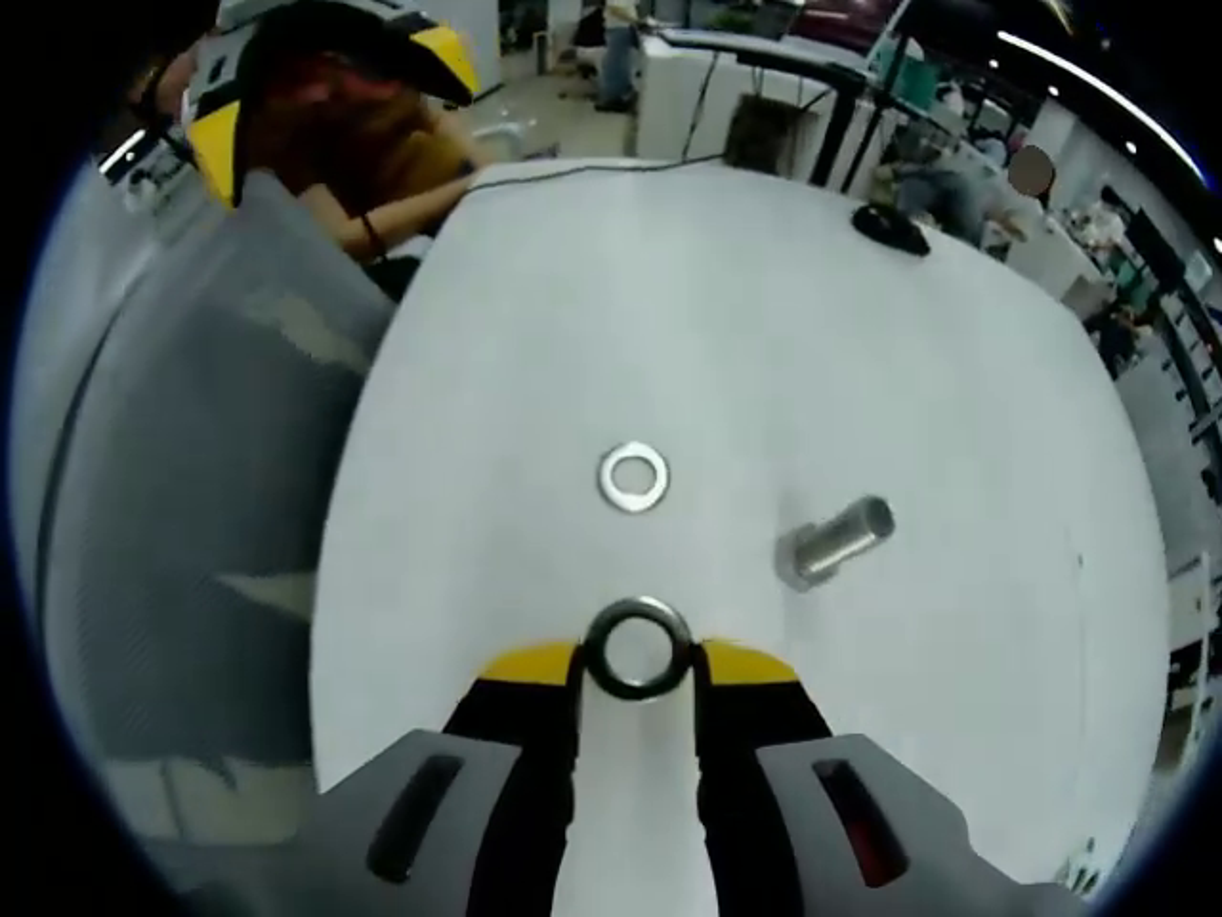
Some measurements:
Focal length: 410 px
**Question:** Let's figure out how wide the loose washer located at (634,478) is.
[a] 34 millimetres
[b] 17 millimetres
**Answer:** a

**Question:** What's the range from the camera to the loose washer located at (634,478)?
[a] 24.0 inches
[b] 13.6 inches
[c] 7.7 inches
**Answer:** c

